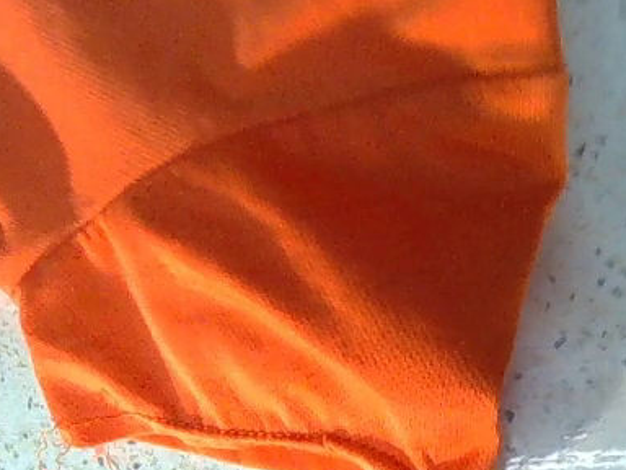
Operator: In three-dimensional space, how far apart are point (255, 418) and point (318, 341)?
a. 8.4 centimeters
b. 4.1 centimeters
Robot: b
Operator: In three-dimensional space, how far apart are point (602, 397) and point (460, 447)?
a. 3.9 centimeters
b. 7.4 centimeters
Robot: a
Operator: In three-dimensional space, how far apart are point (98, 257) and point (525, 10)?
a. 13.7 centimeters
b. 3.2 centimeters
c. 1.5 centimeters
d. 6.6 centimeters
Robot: a
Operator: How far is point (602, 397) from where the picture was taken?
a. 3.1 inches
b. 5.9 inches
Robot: b
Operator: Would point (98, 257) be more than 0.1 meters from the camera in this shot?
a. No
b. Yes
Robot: b
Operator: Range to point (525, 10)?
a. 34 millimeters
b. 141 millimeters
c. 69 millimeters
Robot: b
